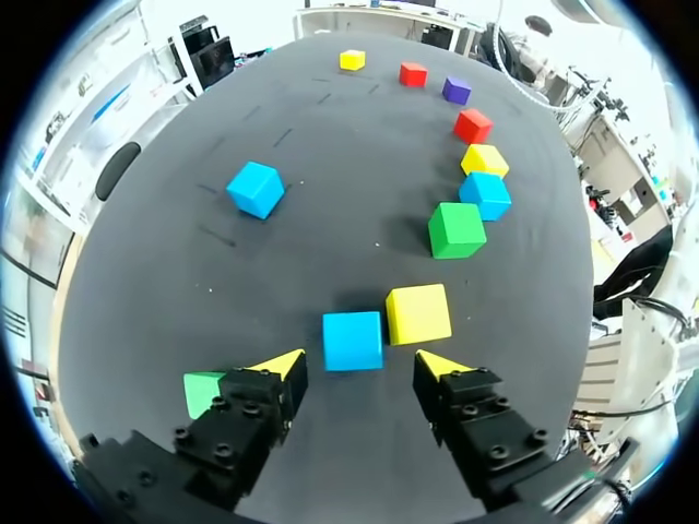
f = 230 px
(1) How much farther into the scene does the table located at [329, 131] lie than the lone blue cube located at [257, 189]? (Unit: mm) Number only.
Solution: 62
(2) How far away does point [167, 212] sit from the point where this was shot? (Unit: mm) Number only.
Solution: 172
(3) How far back from the lens is the purple cube located at [458, 90]? (Unit: mm) Number only.
Solution: 220
(4) Judging by depth only, is point [307, 301] nearer to the viewer than the green cube located at [202, 391]? (yes/no)
Solution: no
(5) what is distance between the lone blue cube located at [257, 189] and the table located at [329, 131]
(Unit: mm) Number only.
Solution: 113
